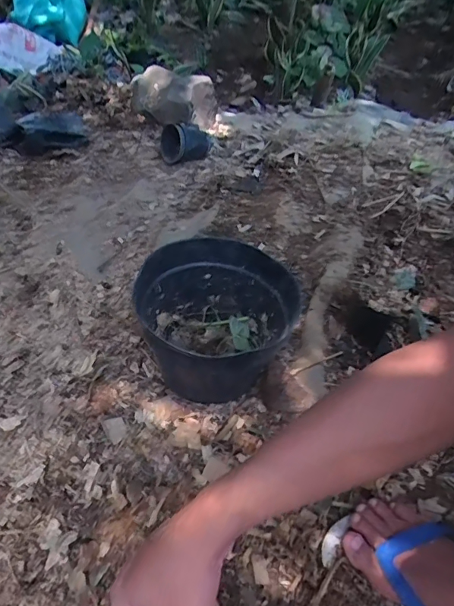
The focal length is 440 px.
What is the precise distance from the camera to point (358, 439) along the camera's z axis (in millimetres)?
330

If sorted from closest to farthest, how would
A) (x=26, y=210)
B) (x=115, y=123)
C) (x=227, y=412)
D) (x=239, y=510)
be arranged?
(x=239, y=510) < (x=227, y=412) < (x=26, y=210) < (x=115, y=123)

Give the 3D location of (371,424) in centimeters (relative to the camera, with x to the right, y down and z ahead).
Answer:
(11.0, 9.2, 33.1)

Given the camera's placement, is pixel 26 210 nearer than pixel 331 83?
Yes

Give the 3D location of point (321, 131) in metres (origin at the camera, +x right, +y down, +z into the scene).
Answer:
(0.287, -0.520, 1.327)

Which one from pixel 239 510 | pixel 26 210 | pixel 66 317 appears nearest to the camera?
pixel 239 510

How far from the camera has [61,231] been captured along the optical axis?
0.957 m

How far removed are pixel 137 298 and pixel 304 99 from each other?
5.836ft

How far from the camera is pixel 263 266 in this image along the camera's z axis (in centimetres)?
64.9

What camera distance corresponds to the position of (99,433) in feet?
1.738

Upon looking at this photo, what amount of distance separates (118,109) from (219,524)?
1.379 metres

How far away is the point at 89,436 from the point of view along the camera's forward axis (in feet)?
1.696

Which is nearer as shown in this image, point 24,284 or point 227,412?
point 227,412

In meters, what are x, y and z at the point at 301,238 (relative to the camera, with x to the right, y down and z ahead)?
(0.159, -0.138, 0.941)

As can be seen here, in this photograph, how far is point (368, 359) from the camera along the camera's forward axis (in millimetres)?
707

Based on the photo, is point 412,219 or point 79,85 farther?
point 79,85

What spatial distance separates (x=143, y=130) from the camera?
1.329 metres

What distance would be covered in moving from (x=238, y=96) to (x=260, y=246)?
6.286 ft

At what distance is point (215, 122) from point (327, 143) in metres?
0.354

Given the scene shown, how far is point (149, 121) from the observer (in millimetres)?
1306

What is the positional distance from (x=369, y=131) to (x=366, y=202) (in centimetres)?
36.0

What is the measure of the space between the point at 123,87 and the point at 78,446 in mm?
1363

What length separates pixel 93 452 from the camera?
1.672 ft
